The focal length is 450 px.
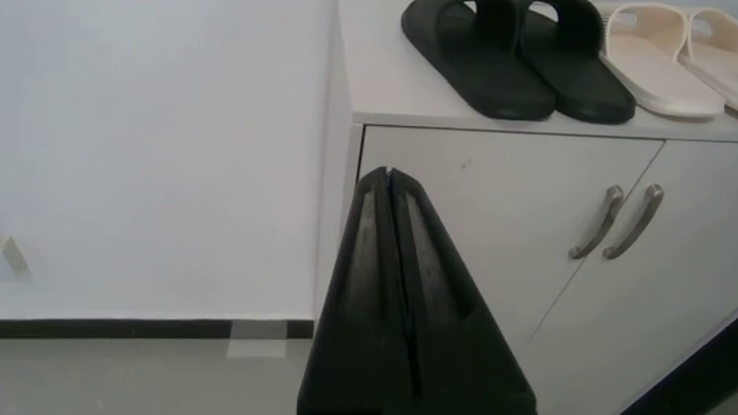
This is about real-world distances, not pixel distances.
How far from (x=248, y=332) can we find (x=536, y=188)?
71.5 centimetres

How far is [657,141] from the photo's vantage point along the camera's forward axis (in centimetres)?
33.2

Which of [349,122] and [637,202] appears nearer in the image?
[349,122]

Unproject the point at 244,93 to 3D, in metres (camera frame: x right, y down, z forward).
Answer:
(-0.156, -0.142, 0.549)

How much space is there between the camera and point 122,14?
1.551 feet

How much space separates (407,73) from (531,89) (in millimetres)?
89

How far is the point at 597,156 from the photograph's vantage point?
33.3 cm

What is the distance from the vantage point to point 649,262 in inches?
17.35

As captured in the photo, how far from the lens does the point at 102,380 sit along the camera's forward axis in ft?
2.647

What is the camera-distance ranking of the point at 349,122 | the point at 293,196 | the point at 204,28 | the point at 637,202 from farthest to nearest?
the point at 293,196, the point at 204,28, the point at 637,202, the point at 349,122

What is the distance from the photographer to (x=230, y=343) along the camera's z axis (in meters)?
0.892

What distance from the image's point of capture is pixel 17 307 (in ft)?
2.558

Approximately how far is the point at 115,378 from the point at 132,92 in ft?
1.868

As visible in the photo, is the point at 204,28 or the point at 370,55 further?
the point at 204,28

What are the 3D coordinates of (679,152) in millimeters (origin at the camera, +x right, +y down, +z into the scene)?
(234, -41, 343)

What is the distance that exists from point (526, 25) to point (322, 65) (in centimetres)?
23.9

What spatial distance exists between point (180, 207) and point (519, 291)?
491 mm

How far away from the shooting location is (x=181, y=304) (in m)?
0.824

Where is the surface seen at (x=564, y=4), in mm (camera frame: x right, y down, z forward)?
(163, -169, 374)

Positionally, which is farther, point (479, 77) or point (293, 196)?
point (293, 196)

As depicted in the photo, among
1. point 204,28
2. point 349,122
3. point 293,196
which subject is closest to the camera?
point 349,122

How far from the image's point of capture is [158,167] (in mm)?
610

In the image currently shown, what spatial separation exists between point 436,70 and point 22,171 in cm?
58.6
